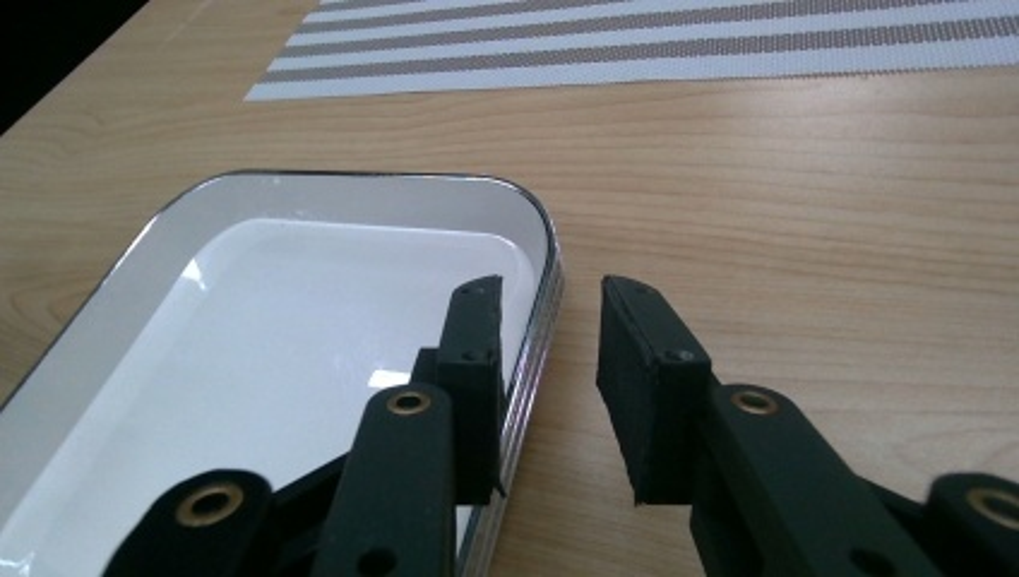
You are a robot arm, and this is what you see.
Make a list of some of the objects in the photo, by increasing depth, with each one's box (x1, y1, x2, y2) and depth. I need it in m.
white metal tray: [0, 171, 562, 577]; 0.172 m
striped placemat: [248, 0, 1019, 101]; 0.289 m

